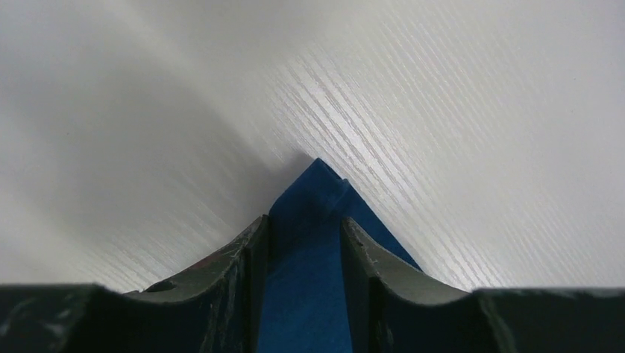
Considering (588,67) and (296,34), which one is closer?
(296,34)

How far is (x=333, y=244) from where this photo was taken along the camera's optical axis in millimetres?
153

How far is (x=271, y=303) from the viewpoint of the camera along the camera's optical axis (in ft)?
0.495

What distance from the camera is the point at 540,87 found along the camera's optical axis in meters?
0.169

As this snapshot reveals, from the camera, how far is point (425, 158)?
6.42 inches

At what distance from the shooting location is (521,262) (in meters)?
0.190

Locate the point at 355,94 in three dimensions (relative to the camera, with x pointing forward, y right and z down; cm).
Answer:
(14.9, 2.0, -3.8)

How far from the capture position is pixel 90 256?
0.140 meters

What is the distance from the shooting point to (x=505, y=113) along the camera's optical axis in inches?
6.59

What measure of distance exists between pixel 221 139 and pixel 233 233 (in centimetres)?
4.4

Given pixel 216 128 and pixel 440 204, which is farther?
pixel 440 204

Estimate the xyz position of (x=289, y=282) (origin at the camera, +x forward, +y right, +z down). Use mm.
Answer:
(151, -11, 50)

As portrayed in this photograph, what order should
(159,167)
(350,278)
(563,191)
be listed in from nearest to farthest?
(350,278)
(159,167)
(563,191)

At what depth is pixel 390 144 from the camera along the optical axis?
15.8 cm

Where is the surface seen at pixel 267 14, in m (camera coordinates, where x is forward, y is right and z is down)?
(0.135, -0.019, -0.068)

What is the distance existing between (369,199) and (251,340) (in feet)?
0.285

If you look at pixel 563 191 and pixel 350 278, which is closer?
pixel 350 278

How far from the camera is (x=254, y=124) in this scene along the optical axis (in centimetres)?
14.3

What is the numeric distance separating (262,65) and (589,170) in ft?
0.641

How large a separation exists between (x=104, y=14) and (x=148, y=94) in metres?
0.033

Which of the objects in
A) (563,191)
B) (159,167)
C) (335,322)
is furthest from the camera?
(563,191)

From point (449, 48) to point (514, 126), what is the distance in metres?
0.057

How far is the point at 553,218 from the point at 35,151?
26.3 centimetres
